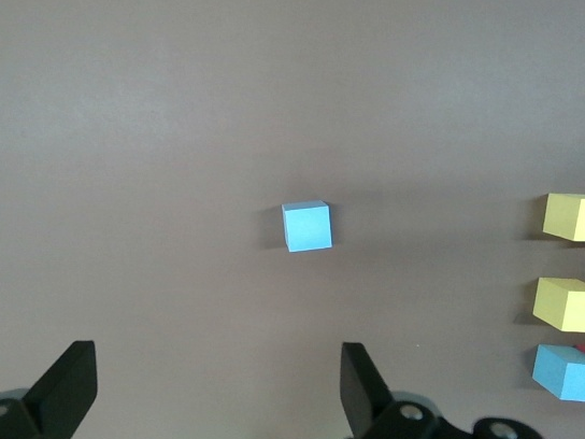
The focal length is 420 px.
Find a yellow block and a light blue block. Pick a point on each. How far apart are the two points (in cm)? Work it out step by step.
Yellow block: at (559, 301), depth ~ 60.8 cm
Light blue block: at (307, 220), depth ~ 57.8 cm
Difference in the image plane ~ 39.7 cm
Depth difference = 60.8 - 57.8 = 3.0 cm
Straight-line distance = sqrt(difference in the image plane**2 + depth difference**2) = sqrt(39.7**2 + 3.0**2) = 39.8 cm
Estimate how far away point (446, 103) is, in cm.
61.0
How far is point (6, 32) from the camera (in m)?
0.599
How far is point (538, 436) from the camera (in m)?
0.093
